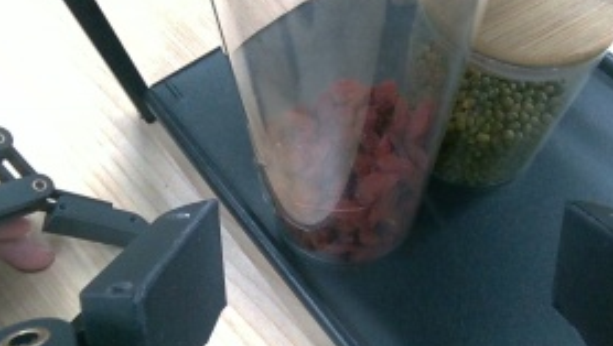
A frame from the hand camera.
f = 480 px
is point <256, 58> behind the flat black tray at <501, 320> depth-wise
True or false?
False
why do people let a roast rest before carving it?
resting lets the juices settle back into the meat so less runs out when it's cut.
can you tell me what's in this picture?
two clear containers, one with dried red pieces and one with small green beans, sit on a dark surface with black gripper jaws in the foreground.
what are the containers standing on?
a flat black tray or shelf
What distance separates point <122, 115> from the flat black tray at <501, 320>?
Close to 21.1 centimeters.
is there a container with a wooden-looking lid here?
yes, there's a clear one with a light wooden-looking lid.
